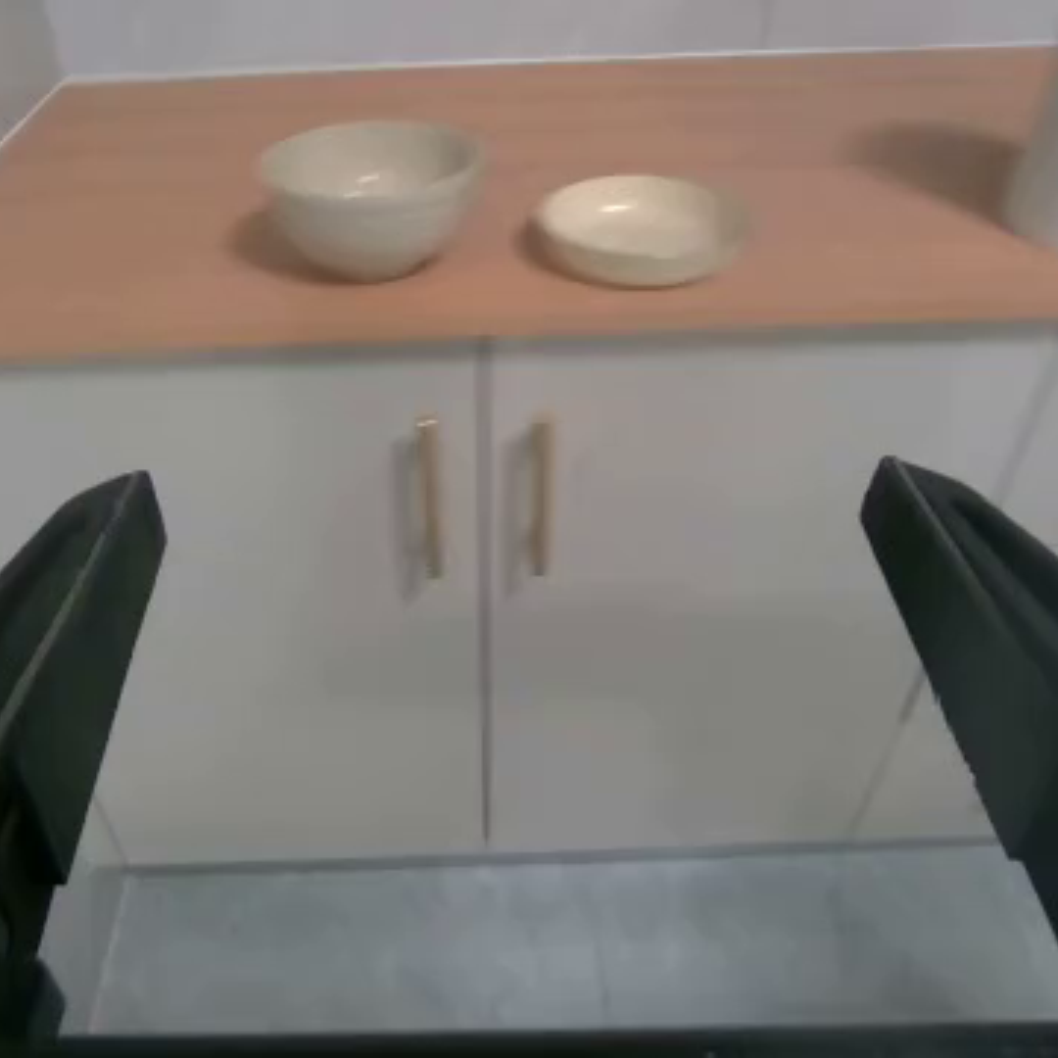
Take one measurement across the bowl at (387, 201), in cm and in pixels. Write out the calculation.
Actual span ~ 11.9 cm
Opposite edges: (271, 201), (471, 201)
Span in pixels = 471 - 271 = 200 px
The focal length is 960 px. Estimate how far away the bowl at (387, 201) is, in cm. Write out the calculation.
Depth = focal length * actual span / span in pixels = 960 * 11.9 / 200 = 57.1 cm
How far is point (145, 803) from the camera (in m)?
0.937
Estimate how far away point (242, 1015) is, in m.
1.009
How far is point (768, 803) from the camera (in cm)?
97.5
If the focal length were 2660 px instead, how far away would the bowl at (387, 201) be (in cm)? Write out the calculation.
Depth = focal length * actual span / span in pixels = 2660 * 11.9 / 200 = 158.3 cm
